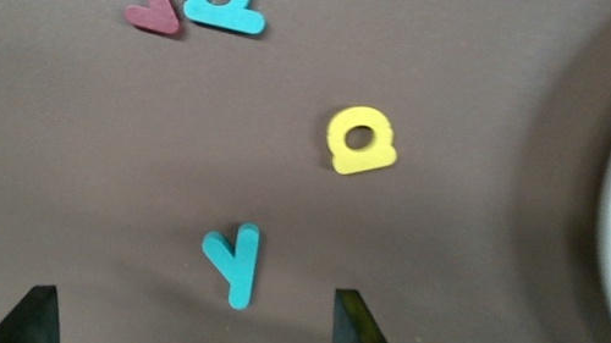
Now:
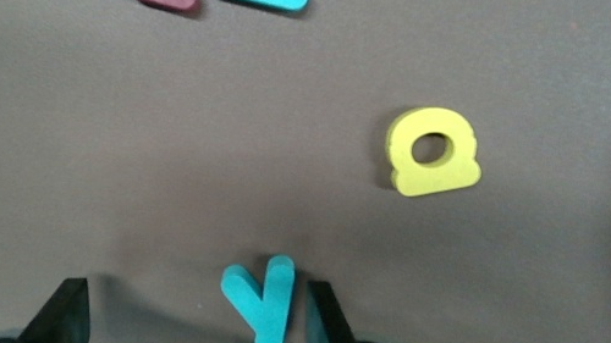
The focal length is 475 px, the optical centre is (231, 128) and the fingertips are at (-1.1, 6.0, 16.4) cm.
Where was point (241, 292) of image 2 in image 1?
[218, 252]
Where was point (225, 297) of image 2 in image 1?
[206, 256]
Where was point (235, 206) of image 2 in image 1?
[212, 186]
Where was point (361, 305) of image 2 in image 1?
[311, 260]
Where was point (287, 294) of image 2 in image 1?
[254, 252]
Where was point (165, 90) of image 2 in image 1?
[156, 96]
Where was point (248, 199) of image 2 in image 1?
[222, 180]
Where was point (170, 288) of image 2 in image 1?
[162, 252]
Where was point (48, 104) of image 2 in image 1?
[63, 108]
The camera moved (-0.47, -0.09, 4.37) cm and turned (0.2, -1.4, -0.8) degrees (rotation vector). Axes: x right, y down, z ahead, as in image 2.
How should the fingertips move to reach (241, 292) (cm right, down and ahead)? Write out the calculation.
Same point in image 1: (218, 252)
Lens distortion: small
Corrected for the turn = (218, 252) rotated by (-0.2, 1.4, 0.8) degrees = (228, 254)
Shift in y = 254 - 292 = -38 px
Pixels from centre = 254 - 128 = 126 px
Depth = (focal length × move down - pixels from centre × move ahead) / shift = (475 × (-0.09) - 126 × 4.37) / (-38) = (-42.75 - 550.62) / (-38) = -593.37 / (-38) = 15.6 cm
Right of the camera = (x - centre x) × depth / focal length = (241 - 231) × 15.6 / 475 = 0.3 cm
Down from the camera = (y - centre y) × depth / focal length = (292 - 128) × 15.6 / 475 = 5.4 cm
From the fingertips = (right, down, depth) - fingertips = (0.3, 5.4, 15.6) - (-1.1, 6.0, 16.4) = (1.4, -0.6, -0.8) cm
Between the fingers? yes
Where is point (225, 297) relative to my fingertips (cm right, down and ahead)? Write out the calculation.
Same point in image 1: (206, 256)
Lens distortion: small
Corrected for the turn = (206, 256) rotated by (-0.2, 1.4, 0.8) degrees = (216, 257)
Shift in y = 257 - 297 = -40 px
Pixels from centre = 257 - 128 = 129 px
Depth = (focal length × move down - pixels from centre × move ahead) / shift = (475 × (-0.09) - 129 × 4.37) / (-40) = (-42.75 - 563.73) / (-40) = -606.48 / (-40) = 15.2 cm
Right of the camera = (x - centre x) × depth / focal length = (225 - 231) × 15.2 / 475 = -0.2 cm
Down from the camera = (y - centre y) × depth / focal length = (297 - 128) × 15.2 / 475 = 5.4 cm
From the fingertips = (right, down, depth) - fingertips = (-0.2, 5.4, 15.2) - (-1.1, 6.0, 16.4) = (0.9, -0.6, -1.2) cm
Between the fingers? yes
